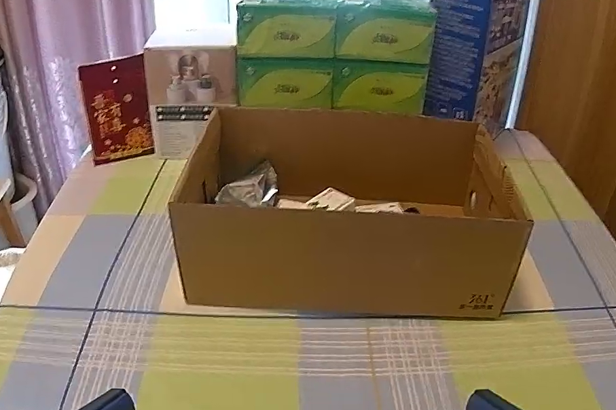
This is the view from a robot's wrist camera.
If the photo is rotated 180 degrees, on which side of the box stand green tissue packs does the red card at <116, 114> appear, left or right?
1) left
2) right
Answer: 2
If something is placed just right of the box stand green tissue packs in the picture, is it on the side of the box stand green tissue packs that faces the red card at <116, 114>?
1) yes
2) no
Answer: 2
